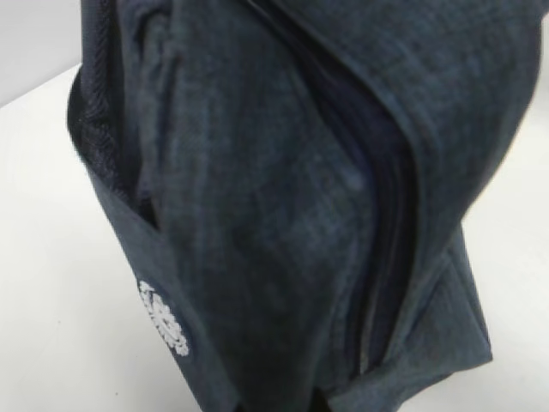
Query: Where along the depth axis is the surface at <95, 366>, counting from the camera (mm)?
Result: It's about 227 millimeters away.
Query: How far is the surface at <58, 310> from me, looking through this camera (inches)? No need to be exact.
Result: The surface at <58, 310> sits about 10 inches away.
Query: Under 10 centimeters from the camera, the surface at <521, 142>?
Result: no
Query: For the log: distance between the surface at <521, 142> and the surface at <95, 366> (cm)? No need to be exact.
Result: Best guess: 29 centimeters.
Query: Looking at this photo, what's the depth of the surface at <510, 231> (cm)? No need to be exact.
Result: The surface at <510, 231> sits about 24 centimeters away.
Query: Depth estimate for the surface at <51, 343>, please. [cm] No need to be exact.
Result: The depth is 24 centimeters.
